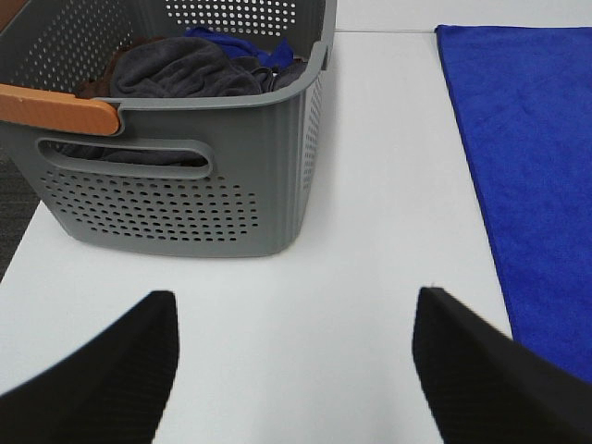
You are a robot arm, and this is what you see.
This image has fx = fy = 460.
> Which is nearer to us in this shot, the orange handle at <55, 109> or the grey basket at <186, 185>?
the orange handle
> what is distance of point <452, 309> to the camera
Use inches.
4 inches
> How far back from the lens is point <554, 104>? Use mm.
573 millimeters
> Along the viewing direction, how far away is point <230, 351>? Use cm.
37 centimeters
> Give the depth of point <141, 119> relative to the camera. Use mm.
282 millimeters
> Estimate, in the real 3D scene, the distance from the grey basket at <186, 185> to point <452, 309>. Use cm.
26 centimeters
